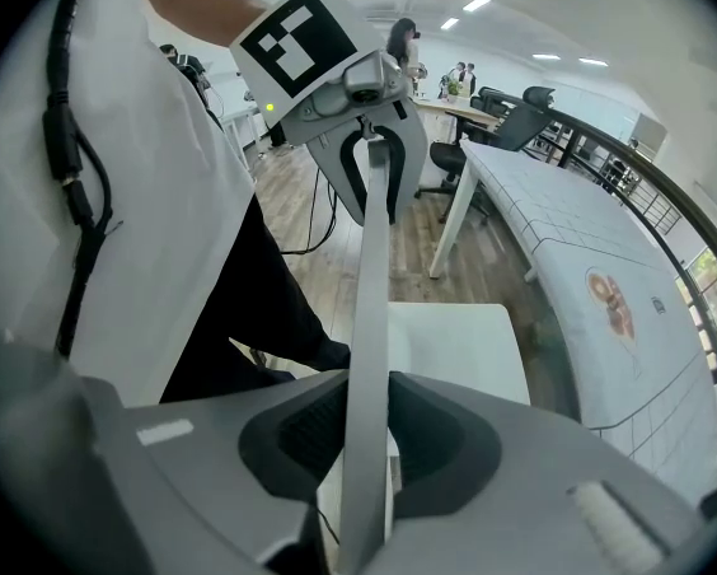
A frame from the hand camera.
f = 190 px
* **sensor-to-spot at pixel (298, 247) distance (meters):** 1.3
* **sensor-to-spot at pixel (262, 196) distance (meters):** 1.8
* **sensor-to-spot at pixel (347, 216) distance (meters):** 1.5
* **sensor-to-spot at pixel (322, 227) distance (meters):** 1.4
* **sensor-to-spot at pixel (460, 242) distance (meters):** 1.3
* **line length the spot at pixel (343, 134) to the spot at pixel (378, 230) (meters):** 0.1
